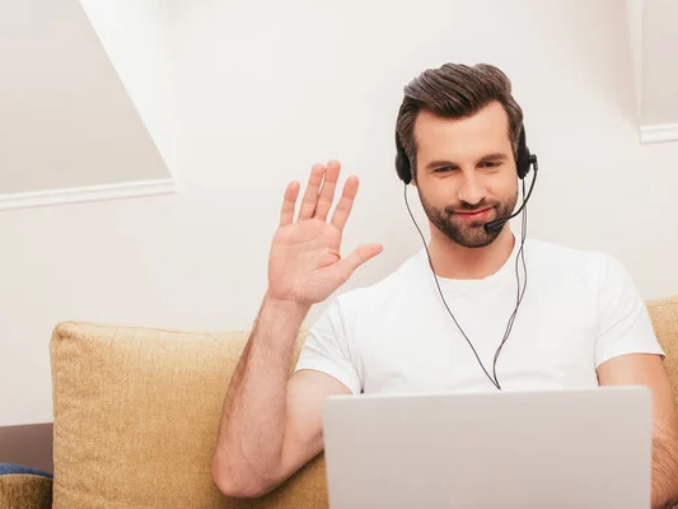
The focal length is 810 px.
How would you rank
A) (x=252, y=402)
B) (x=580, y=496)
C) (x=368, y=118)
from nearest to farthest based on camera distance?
(x=580, y=496)
(x=252, y=402)
(x=368, y=118)

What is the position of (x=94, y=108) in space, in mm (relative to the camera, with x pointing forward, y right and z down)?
(1940, -589, -351)

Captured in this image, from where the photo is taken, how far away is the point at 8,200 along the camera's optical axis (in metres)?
2.10

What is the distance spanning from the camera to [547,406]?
2.76ft

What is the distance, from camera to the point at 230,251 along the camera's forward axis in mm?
2015

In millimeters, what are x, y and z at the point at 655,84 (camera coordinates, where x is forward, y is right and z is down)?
(1792, 699, -375)

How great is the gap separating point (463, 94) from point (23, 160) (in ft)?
3.91

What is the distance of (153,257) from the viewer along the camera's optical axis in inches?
80.4

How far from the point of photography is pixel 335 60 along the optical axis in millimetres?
1994

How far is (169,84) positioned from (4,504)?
1.15 meters

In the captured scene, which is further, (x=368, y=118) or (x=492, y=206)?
(x=368, y=118)

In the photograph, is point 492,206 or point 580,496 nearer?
point 580,496

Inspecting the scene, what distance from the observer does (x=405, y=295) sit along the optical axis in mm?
1492

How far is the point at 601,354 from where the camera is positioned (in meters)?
1.35

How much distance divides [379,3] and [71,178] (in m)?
0.90

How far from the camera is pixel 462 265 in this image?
1.50 meters

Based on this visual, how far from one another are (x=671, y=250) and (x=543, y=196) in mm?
308

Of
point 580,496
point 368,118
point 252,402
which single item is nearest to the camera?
point 580,496

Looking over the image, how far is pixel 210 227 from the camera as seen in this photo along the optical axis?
2022mm

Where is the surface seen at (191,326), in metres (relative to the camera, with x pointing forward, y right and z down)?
(2.03, -0.37, 0.18)

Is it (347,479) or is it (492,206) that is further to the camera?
(492,206)

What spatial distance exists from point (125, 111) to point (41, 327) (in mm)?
608

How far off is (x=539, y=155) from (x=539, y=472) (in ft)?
3.78
